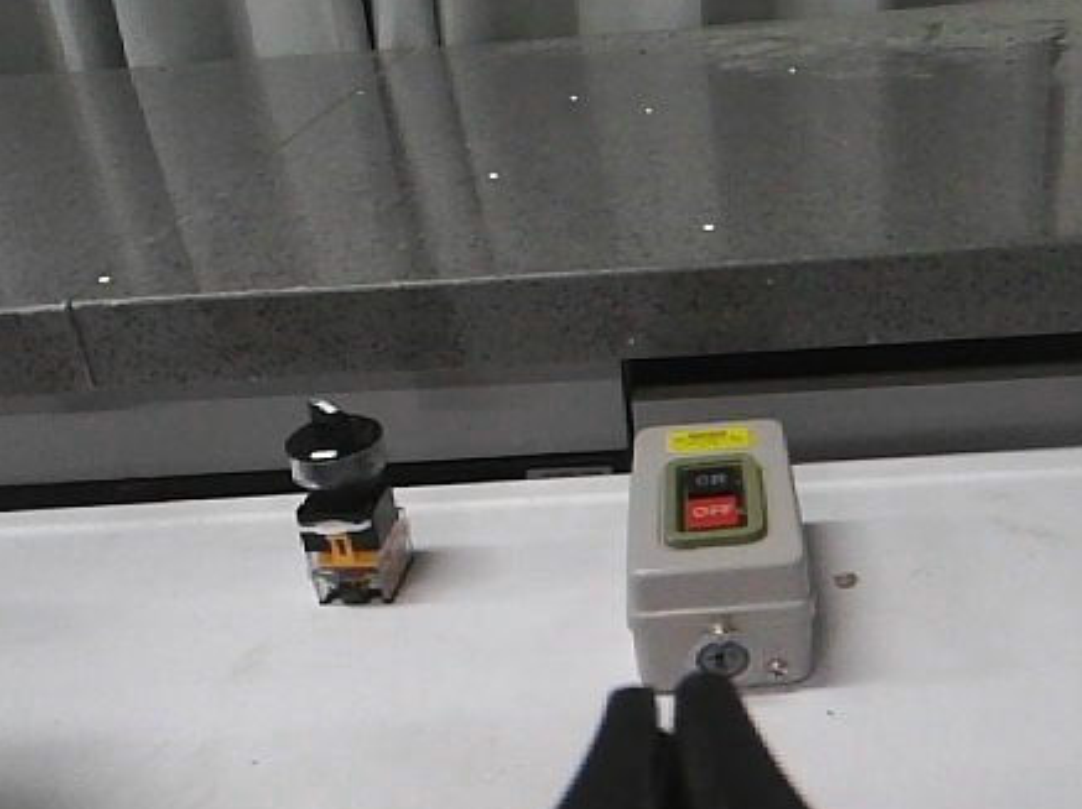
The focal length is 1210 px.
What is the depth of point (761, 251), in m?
0.476
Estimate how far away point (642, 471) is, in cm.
42.2
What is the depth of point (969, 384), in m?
0.491
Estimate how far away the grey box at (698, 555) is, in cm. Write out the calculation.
Real size ≈ 5.6 cm
Edge pixels: (626, 559), (807, 550)
Size in the image = √((807 - 626)² + (559 - 550)²) = 181 px
Depth = focal length · real size / size in the image = 1210 · 5.6 / 181 = 37.4 cm
